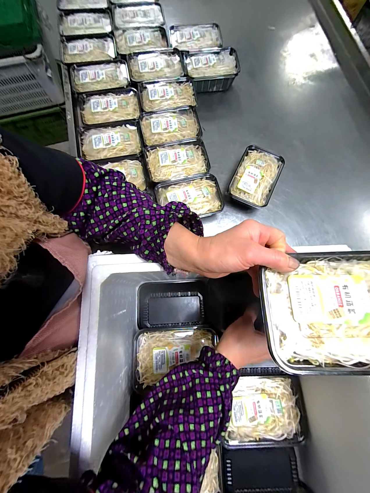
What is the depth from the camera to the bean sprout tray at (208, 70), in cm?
67.0
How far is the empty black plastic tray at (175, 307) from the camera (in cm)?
45.8
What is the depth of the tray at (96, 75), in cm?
61.6
